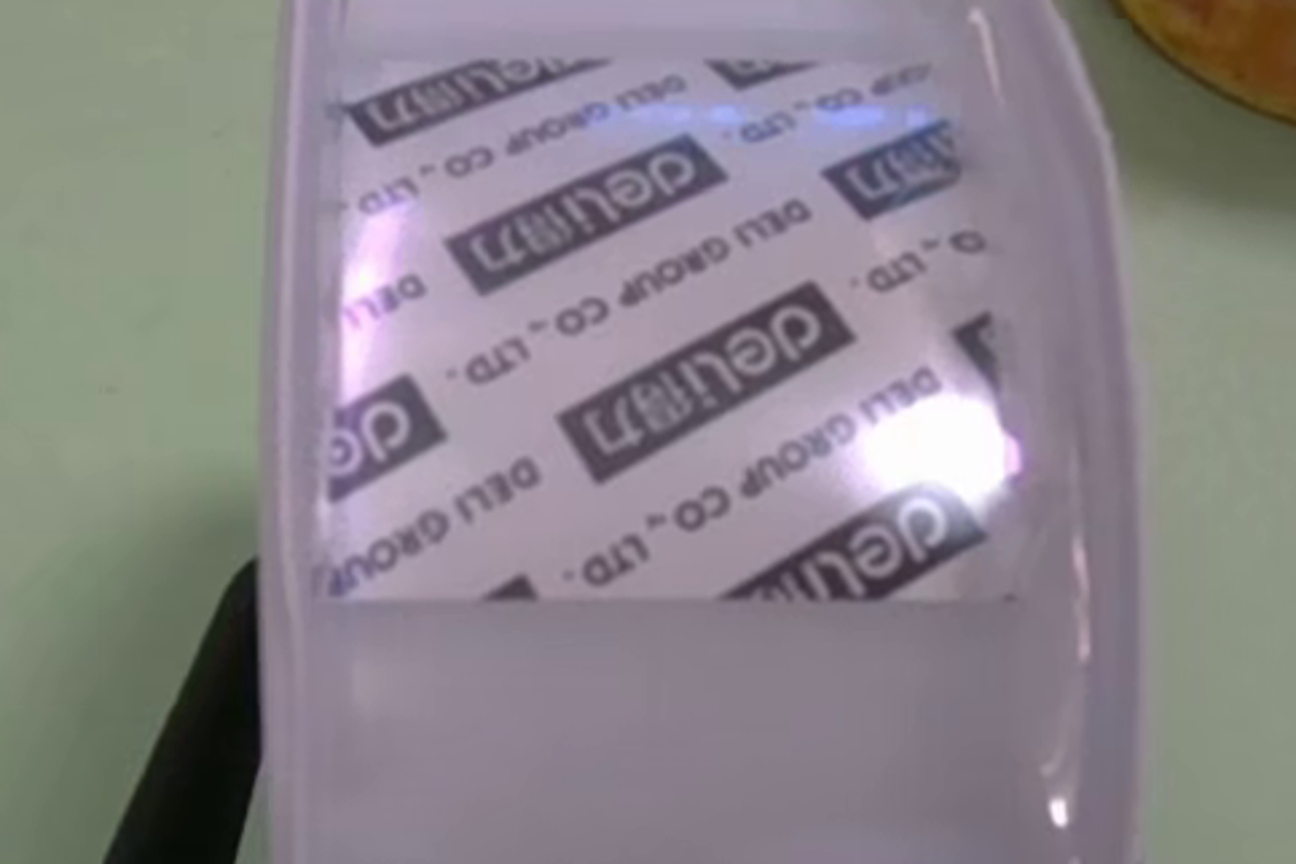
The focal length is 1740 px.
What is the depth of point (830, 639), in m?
0.083
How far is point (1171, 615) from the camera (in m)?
0.177
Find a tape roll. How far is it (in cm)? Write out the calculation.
Pixel: (701, 382)
Opposite edges: (267, 712), (1139, 705)
Size in pixels = sqrt((1139 - 267)^2 + (712 - 705)^2) = 872 px
True size: about 4.1 cm
Distance from the camera = focal length * true size / size in pixels = 1740 * 4.1 / 872 = 8.2 cm
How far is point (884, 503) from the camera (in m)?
0.085
